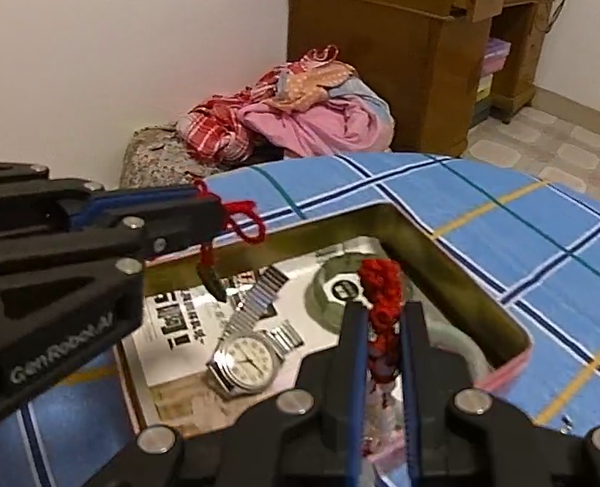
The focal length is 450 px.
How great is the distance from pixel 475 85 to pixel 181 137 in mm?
946

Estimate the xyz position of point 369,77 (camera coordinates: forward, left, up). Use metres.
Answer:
(1.271, -0.201, 0.498)

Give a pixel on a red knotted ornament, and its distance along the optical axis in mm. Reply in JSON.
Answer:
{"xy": [381, 287], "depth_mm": 117}

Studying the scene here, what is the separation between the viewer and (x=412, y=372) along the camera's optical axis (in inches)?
3.49

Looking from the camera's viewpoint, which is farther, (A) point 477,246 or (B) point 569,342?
(A) point 477,246

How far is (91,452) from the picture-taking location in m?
0.204

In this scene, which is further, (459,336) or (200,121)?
(200,121)

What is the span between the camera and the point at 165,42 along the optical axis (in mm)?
1110

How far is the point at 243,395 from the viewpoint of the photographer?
0.791 feet

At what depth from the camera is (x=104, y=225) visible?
134 mm

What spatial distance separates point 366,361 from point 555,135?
210.1 cm

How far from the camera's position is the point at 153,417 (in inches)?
8.80

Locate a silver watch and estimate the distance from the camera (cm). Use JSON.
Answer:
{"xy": [244, 355], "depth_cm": 24.5}

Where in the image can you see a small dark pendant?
(210, 281)

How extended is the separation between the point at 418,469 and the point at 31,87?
3.745ft

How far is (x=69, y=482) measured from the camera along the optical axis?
19.0 cm

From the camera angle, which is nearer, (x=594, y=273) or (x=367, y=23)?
(x=594, y=273)

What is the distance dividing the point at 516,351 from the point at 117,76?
1.147 meters

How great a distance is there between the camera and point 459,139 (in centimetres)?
144.8

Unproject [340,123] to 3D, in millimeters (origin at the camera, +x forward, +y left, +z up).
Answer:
(1192, -107, 325)
